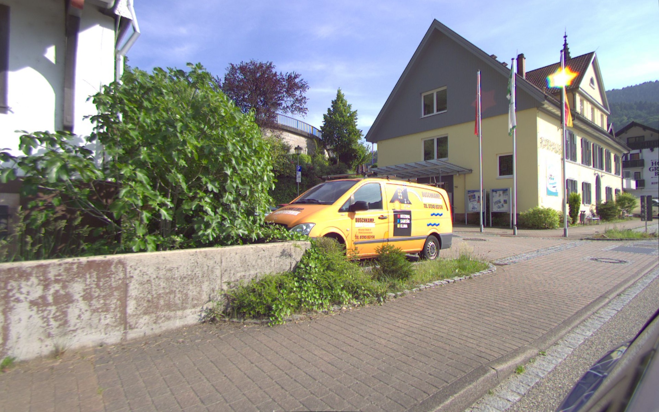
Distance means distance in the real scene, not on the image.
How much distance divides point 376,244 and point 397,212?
91cm

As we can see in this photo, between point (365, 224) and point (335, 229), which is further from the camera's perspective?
point (365, 224)

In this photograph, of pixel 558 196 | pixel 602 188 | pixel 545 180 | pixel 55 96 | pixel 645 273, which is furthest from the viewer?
pixel 602 188

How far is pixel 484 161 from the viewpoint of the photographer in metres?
21.6

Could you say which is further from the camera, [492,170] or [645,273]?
[492,170]

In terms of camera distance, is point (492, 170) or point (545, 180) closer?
point (545, 180)

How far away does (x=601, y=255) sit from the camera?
31.4ft

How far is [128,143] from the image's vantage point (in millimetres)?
4675

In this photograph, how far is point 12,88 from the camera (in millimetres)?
5045

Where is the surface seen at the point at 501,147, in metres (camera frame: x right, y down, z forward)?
(10.74, -3.22, 20.68)

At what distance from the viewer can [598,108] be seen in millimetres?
28728

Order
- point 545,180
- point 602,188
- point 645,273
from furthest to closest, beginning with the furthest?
point 602,188 > point 545,180 > point 645,273

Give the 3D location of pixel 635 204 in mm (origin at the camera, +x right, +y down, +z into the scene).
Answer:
(27564, 197, 30226)

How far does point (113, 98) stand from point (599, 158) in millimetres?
34503

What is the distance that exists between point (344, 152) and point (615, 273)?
3430 centimetres

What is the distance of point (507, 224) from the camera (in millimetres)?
19880

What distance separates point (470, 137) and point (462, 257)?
17.0 metres

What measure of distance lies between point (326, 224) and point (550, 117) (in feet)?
66.6

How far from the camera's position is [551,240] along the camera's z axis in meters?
13.0

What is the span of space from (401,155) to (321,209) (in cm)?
2149

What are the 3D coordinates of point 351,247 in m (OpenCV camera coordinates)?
(0.50, 0.83, 6.52)

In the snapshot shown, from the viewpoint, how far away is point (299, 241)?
16.0 feet

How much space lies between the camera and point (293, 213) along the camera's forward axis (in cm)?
641
